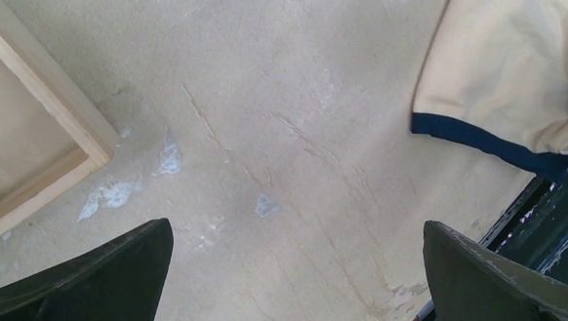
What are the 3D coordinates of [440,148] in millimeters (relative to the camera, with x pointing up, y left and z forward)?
(9, -121, 317)

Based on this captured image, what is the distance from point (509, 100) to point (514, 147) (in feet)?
0.136

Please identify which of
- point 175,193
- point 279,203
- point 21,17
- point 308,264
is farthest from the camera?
point 308,264

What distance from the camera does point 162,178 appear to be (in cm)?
26.2

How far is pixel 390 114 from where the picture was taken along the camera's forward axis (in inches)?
11.63

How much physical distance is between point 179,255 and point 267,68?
0.132m

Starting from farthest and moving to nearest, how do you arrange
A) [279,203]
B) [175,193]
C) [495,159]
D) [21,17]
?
[495,159] → [279,203] → [175,193] → [21,17]

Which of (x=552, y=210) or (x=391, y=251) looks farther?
(x=552, y=210)

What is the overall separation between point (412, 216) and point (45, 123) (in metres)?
0.255

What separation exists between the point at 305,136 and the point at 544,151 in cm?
22.2

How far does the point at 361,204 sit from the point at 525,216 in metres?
0.170

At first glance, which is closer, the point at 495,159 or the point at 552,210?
the point at 495,159

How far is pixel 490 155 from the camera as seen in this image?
0.333 meters

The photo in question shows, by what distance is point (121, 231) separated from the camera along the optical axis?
0.264 metres

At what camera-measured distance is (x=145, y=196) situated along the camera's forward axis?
0.262m

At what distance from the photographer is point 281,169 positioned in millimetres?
282

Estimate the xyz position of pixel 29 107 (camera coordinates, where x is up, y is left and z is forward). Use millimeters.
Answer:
(28, 132, 229)

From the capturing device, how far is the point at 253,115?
0.267 metres

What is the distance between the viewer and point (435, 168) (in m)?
0.320

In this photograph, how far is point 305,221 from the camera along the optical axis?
0.982 ft

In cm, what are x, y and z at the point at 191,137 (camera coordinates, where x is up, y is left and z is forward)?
(1.4, 5.5, 26.0)

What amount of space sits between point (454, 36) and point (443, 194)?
0.123 meters
